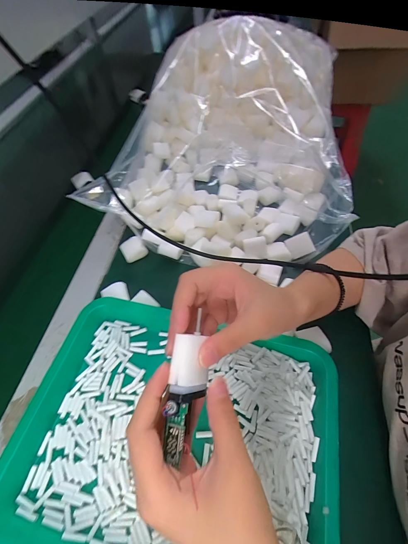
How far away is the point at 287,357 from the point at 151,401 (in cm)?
21.2

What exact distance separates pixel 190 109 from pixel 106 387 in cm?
52.0

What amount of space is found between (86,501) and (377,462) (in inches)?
12.67

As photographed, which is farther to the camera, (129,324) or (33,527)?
(129,324)

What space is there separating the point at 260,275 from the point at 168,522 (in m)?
0.30

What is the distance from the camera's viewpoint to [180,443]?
0.542 feet

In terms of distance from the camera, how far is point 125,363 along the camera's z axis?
0.34 metres

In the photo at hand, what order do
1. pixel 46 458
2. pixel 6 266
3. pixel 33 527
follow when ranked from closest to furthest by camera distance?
pixel 33 527, pixel 46 458, pixel 6 266

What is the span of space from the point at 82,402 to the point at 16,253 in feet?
4.25

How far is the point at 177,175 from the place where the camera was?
0.53 meters

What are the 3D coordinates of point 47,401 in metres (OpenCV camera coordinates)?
(-0.190, 0.157, 0.322)

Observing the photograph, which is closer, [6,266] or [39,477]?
[39,477]

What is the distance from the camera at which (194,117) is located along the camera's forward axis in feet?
1.75

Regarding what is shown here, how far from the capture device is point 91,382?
332 millimetres

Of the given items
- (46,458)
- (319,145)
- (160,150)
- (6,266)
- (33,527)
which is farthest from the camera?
(6,266)

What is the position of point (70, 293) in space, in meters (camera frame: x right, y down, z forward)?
(-0.208, 0.034, 0.412)

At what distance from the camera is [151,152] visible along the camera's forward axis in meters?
0.55

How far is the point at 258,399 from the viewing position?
30.4 cm

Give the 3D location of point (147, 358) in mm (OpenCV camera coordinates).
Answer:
(-74, 113, 347)

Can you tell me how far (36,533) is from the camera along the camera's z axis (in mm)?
252

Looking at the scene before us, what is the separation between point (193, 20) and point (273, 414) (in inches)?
44.86

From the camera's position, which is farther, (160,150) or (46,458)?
(160,150)

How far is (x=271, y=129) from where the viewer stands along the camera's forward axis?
0.57 metres
